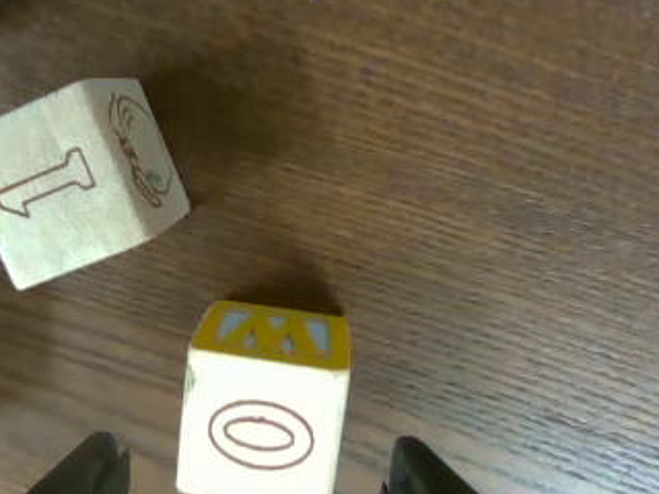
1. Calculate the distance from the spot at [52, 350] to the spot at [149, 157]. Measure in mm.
Around 59 mm, point to point.
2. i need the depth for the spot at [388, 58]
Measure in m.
Estimated at 0.137 m.
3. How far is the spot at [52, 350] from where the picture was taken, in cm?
The camera is 15.3 cm from the spot at [52, 350].
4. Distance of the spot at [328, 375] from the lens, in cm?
Maybe 12.0 cm.
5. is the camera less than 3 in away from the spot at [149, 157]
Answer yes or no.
no
